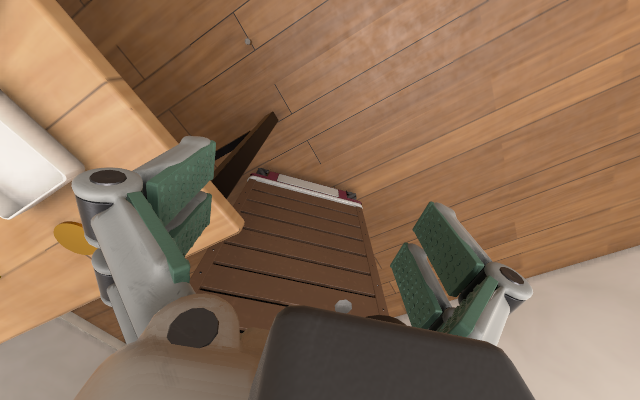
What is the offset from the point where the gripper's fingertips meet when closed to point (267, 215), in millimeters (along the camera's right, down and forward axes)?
(-178, 47, 703)

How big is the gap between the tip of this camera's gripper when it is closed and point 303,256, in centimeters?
61.2

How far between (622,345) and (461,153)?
1153mm

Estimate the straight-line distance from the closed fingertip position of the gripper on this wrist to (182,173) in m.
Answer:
0.07

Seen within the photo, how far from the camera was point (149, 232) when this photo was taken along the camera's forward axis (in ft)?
0.20

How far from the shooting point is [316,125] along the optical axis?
1.05m

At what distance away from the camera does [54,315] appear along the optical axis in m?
0.54

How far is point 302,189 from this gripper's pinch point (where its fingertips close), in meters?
0.91

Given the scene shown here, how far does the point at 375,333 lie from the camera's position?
2.8 centimetres

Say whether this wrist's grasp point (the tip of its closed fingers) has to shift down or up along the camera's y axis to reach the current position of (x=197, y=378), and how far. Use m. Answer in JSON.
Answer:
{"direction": "down", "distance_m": 0.020}

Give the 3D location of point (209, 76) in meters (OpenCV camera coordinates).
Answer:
(-0.435, -0.486, 0.960)

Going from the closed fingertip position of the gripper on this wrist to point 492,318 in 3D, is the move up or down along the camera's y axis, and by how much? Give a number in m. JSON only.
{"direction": "down", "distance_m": 0.029}

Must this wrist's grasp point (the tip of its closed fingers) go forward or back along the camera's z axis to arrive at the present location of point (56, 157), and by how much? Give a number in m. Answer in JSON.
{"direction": "forward", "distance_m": 0.185}

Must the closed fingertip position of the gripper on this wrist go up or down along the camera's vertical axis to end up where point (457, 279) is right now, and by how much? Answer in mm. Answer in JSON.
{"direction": "down", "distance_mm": 26}

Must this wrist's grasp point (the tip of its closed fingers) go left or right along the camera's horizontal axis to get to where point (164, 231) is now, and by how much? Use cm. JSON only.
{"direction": "left", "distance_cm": 3.7}

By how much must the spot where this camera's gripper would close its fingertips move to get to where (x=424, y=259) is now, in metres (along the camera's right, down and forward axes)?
(0.061, 0.027, 0.001)

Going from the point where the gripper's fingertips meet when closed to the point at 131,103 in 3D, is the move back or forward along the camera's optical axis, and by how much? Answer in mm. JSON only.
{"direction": "forward", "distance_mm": 179}

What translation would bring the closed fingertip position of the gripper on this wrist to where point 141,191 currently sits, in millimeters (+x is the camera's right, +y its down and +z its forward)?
(-53, -9, -60)

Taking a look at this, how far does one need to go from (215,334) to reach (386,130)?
1.11 meters

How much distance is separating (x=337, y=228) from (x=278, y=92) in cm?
59.5
